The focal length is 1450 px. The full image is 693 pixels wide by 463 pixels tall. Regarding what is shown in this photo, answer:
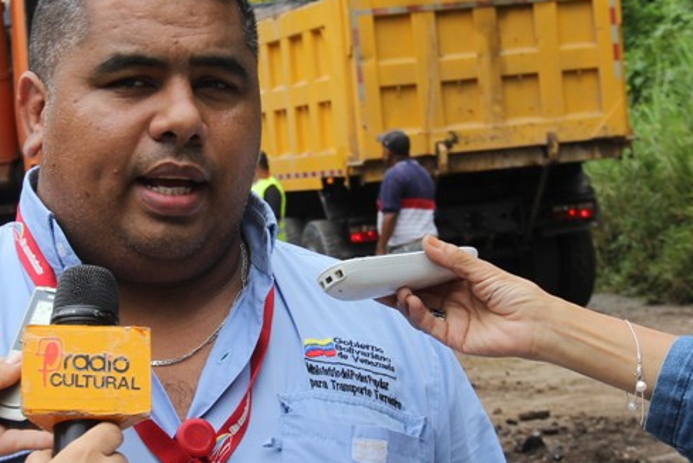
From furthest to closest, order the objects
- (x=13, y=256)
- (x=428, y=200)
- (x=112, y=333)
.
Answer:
(x=428, y=200) → (x=13, y=256) → (x=112, y=333)

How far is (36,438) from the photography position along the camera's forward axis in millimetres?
1757

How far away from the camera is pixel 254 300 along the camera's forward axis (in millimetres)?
2329

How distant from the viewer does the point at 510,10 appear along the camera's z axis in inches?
494

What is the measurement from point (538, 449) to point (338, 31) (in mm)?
5439

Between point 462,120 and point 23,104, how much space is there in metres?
10.0

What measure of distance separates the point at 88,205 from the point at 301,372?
0.43 meters

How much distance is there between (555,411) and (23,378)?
773 centimetres

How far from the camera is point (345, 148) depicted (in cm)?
1225

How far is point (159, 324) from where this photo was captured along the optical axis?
7.79 feet

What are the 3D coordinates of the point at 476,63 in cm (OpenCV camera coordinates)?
(111, -143, 1244)

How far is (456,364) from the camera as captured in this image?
2514 mm

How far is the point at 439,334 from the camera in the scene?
7.52ft

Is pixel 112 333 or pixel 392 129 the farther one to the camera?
pixel 392 129

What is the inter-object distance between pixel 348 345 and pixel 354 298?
0.16m

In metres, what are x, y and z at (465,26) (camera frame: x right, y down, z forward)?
(1.01, -1.75, 12.45)

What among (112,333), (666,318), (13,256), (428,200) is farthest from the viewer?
(666,318)

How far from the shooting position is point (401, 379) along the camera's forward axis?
238 cm

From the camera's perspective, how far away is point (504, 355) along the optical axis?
226 centimetres

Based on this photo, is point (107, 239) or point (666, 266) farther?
point (666, 266)

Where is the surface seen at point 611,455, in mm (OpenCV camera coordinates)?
(1390, 1175, 7604)

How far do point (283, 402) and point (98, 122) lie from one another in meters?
0.54

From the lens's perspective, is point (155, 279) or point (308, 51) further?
point (308, 51)
